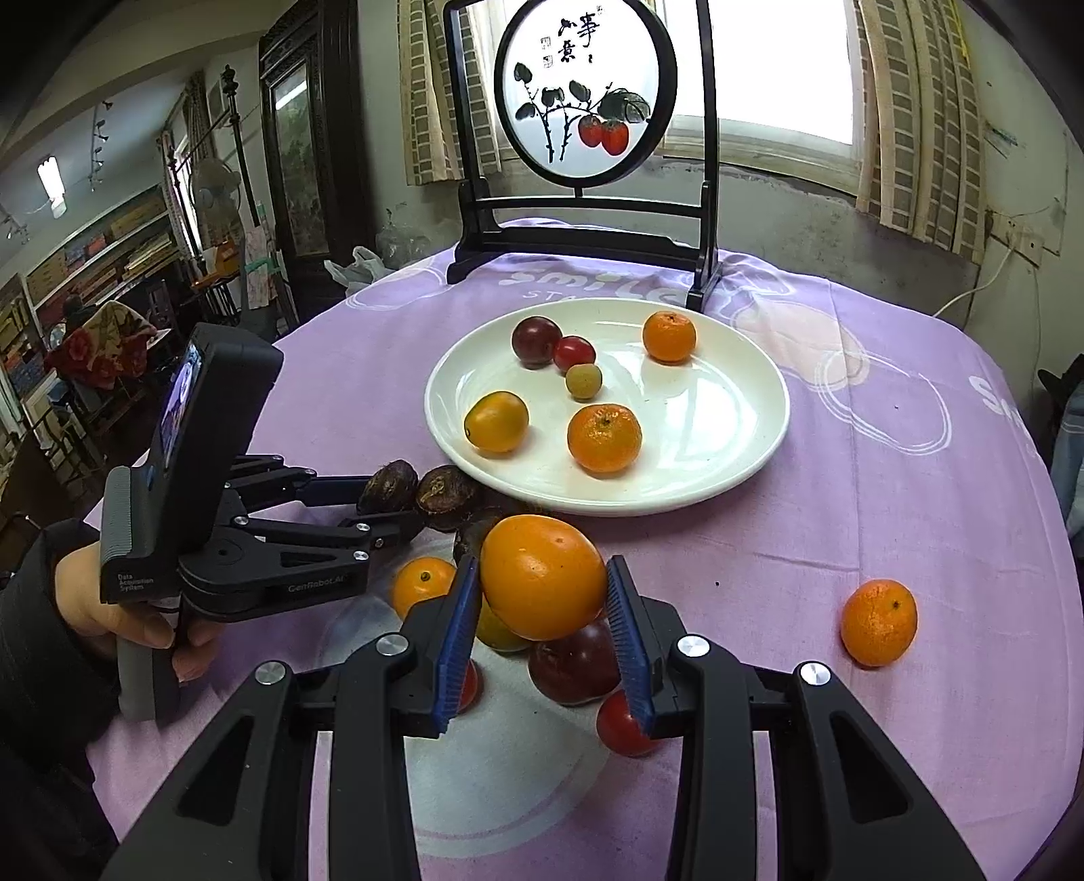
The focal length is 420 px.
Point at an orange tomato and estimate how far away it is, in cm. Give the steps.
Pixel: (543, 576)
Endpoints: (481, 577), (606, 577)
Apparent size = 606 - 481 = 125 px
Actual size ≈ 3.4 cm
Distance = focal length · actual size / apparent size = 420 · 3.4 / 125 = 11.4 cm
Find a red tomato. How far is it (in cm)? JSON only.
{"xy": [615, 726], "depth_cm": 13.2}
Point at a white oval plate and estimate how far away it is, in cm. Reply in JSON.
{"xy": [713, 417], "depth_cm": 27.5}
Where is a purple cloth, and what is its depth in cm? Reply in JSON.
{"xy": [874, 503], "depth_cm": 20.9}
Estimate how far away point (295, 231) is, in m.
1.371
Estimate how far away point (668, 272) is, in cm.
48.0
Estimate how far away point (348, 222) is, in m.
1.277
